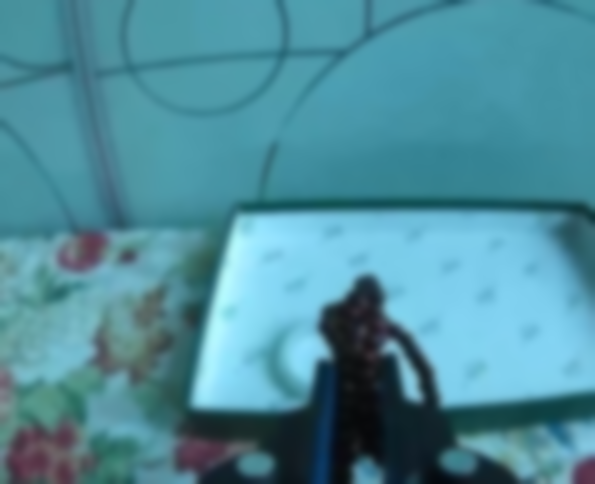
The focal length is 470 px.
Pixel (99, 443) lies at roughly 26 centimeters from the camera.
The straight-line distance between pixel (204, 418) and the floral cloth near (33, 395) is 15 centimeters.
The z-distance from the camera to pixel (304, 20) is 36 centimeters.
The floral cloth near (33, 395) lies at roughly 29 centimeters from the camera.
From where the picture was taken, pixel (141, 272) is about 40 centimeters away.
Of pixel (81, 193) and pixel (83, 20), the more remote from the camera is pixel (81, 193).
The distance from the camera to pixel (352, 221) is 41 centimeters.
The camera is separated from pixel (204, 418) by 25 centimeters.
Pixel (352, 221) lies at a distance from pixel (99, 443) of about 27 centimeters.
